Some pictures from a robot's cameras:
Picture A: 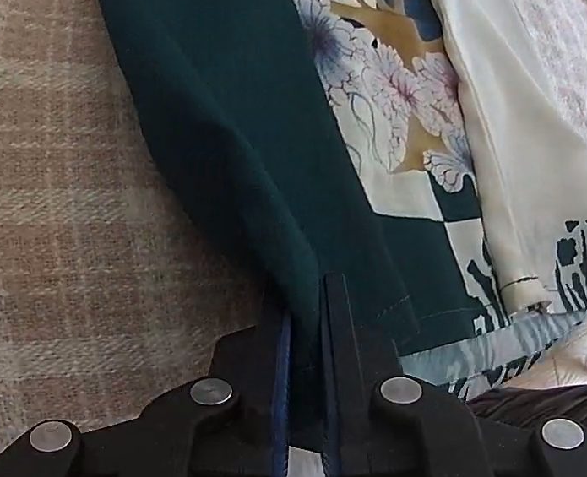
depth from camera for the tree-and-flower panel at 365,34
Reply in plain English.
The camera sees the tree-and-flower panel at 365,34 at a depth of 21.0 cm.
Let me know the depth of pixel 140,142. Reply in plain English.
The z-distance from the camera to pixel 140,142 is 14.8 cm.
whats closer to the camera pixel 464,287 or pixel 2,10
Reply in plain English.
Checking pixel 464,287 against pixel 2,10, the one with less depth is pixel 2,10.
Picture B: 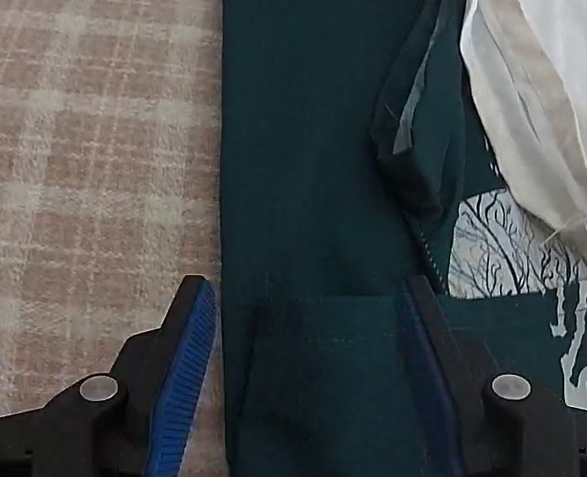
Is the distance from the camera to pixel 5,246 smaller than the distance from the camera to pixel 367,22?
Yes
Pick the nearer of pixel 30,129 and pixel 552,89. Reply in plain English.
Depth-wise, of pixel 30,129 and pixel 552,89, the nearer is pixel 30,129.
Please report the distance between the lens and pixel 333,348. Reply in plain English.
The camera's distance to pixel 333,348 comes out to 15.9 cm.
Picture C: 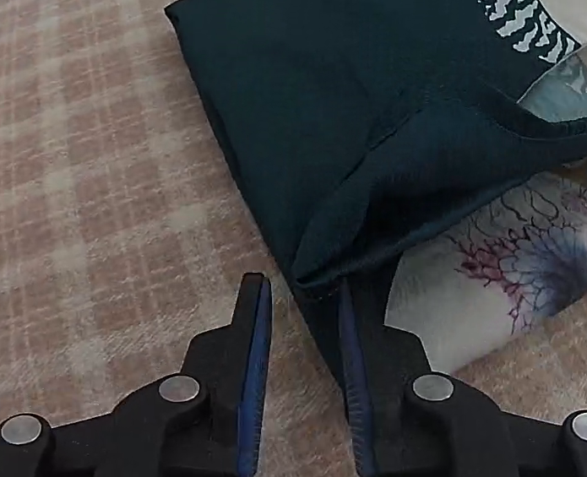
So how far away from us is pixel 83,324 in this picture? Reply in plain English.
Pixel 83,324 has a depth from the camera of 16.9 cm.
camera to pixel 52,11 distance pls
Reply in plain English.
The distance between the lens and pixel 52,11 is 25.9 cm.
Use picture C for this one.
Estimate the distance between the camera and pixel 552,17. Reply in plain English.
The estimated depth of pixel 552,17 from the camera is 21.1 cm.
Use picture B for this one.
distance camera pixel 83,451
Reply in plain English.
The z-distance from the camera to pixel 83,451 is 7.0 cm.
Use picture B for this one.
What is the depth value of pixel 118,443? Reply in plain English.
The camera depth at pixel 118,443 is 7.6 cm.
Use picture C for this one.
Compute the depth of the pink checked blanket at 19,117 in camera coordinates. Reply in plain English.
Seen from the camera, the pink checked blanket at 19,117 lies at a depth of 21.6 cm.
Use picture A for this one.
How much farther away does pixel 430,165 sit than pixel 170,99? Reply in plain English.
The depth offset of pixel 430,165 relative to pixel 170,99 is 6.7 cm.
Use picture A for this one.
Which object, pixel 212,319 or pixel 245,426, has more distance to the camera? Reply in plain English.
Measured from the camera, the farther of pixel 212,319 and pixel 245,426 is pixel 212,319.
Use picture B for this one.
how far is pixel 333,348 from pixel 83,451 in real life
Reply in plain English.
From pixel 83,451 to pixel 333,348 it is 9.9 cm.
